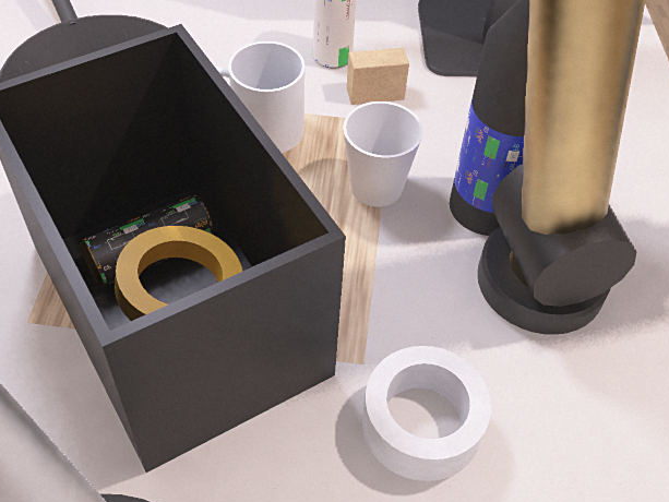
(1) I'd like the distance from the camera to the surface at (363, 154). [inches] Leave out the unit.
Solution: 34.8
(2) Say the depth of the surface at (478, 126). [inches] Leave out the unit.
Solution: 33.0
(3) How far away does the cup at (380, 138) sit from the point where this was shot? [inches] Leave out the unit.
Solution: 37.9
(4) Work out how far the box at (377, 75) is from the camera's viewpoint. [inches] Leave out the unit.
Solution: 40.7
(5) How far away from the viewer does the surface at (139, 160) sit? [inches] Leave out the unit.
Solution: 35.0
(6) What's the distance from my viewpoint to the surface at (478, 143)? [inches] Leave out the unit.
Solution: 33.5
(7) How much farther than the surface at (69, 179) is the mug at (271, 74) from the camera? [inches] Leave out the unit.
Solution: 6.3
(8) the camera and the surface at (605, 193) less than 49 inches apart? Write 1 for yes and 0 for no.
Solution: 1
